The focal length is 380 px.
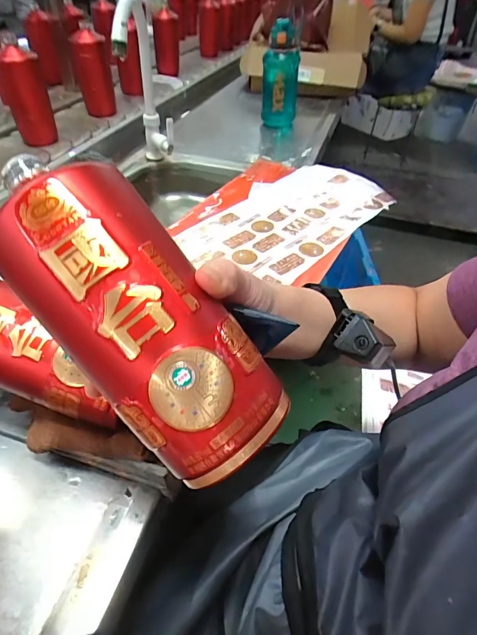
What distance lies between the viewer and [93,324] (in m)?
0.176

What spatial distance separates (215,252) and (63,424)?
1.162 feet

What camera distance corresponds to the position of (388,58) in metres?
2.113

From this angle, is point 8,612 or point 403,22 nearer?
point 8,612

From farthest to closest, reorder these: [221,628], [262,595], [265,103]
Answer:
[265,103]
[221,628]
[262,595]

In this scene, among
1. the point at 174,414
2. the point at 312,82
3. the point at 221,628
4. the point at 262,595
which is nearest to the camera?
the point at 174,414

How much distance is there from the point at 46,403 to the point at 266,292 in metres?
0.207

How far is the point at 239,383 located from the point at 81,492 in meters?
0.238

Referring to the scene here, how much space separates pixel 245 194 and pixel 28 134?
0.515 metres

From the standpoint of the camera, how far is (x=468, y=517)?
19.3cm

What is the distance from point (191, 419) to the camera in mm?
179

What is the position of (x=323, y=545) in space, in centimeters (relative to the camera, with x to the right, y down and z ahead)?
(6.3, 17.1, 28.5)

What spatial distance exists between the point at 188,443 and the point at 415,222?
2.007 meters

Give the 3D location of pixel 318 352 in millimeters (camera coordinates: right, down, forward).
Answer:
(70, 31, 336)

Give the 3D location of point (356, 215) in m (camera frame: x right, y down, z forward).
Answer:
(0.212, -0.184, 0.683)

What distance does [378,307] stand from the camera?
0.368m

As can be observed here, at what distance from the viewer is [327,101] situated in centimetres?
127.1

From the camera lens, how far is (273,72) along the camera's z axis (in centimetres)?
101.4

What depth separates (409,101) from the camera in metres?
2.315

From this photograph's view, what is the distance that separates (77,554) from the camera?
0.305 m

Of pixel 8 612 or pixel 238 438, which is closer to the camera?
pixel 238 438

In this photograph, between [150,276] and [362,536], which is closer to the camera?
[150,276]

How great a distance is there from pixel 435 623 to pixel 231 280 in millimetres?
199
